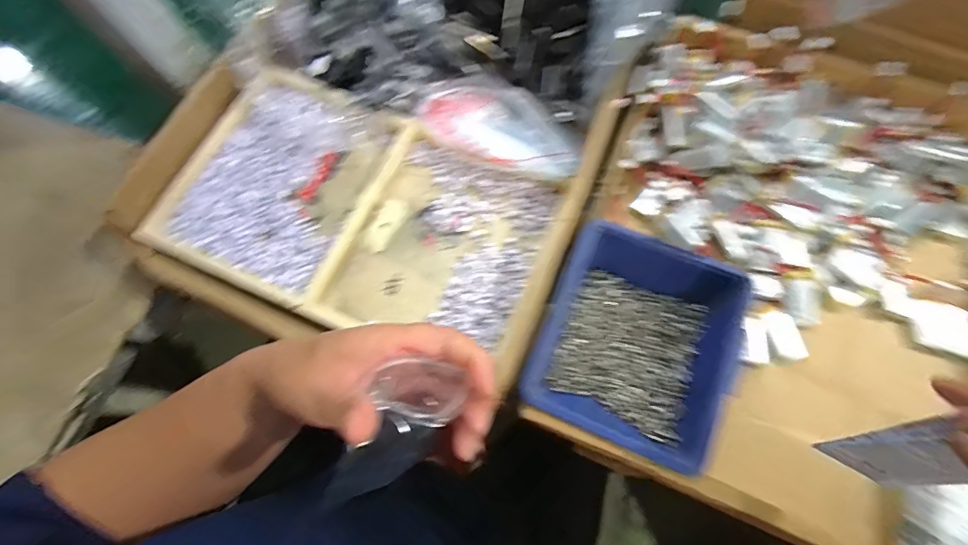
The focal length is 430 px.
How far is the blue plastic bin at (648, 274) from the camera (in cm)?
30.8
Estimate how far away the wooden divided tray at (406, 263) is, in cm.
37.1
